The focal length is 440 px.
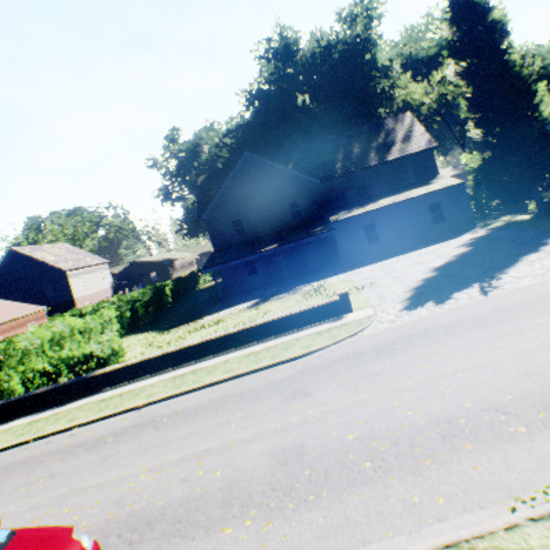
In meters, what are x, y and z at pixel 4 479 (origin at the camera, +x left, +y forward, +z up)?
(6.79, 12.82, -5.06)

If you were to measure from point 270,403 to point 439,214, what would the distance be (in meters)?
24.5

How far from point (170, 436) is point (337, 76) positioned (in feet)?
155

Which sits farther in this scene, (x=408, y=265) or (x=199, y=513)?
(x=408, y=265)

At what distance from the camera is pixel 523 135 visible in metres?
24.5

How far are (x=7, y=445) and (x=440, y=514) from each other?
14275mm

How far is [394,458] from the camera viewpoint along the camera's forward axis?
732 centimetres

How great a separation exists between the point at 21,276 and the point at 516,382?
58624 millimetres

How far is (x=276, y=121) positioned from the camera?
51166mm

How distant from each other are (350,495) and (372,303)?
1174cm

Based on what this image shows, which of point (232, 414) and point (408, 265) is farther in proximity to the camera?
point (408, 265)

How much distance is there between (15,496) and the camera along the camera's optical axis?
37.3ft

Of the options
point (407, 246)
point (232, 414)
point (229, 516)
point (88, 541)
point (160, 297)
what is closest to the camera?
point (88, 541)

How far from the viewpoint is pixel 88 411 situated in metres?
16.2

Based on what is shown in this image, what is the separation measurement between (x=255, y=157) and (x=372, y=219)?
37.9 ft

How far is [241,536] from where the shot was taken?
22.7 ft

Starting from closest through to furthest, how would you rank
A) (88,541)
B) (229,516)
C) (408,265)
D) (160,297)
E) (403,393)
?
1. (88,541)
2. (229,516)
3. (403,393)
4. (408,265)
5. (160,297)

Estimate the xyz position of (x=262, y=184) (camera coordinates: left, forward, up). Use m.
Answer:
(0.95, 36.93, 7.83)

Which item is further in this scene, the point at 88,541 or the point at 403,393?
the point at 403,393

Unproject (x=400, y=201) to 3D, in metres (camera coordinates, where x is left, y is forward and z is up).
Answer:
(-9.25, 31.16, 5.40)

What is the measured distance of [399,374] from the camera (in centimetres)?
1033

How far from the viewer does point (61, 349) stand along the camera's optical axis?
975 inches

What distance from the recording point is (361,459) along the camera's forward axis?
7.63 meters
